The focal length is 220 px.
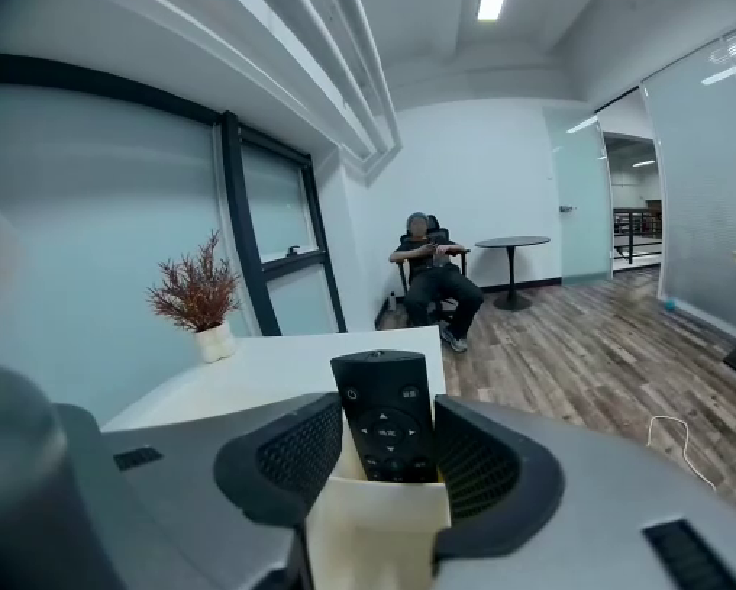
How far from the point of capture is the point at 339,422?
0.10 metres

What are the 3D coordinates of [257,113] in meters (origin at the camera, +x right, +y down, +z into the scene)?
(-0.654, -1.011, 0.962)

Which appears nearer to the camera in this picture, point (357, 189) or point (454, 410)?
point (454, 410)

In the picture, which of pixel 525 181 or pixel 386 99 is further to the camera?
pixel 525 181

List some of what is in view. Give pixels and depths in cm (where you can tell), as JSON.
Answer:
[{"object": "flat black remote control", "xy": [384, 406], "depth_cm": 9.2}, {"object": "cream box", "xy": [378, 545]}]

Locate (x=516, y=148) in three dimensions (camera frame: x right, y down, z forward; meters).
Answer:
(1.793, -1.818, 2.008)

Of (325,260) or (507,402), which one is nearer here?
(507,402)

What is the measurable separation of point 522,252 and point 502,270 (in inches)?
13.83

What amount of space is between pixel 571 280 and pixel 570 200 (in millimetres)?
1061

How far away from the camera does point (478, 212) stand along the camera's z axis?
237.1 cm

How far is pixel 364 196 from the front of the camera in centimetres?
253.2

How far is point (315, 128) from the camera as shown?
1307 mm

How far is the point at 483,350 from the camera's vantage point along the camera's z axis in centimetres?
155.6

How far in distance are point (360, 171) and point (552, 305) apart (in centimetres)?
270.8

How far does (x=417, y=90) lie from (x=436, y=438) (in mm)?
3437

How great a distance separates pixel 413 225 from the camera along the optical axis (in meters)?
1.99

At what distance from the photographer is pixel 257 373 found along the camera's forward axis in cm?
40.4

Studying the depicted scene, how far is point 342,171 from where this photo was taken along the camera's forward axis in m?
1.74
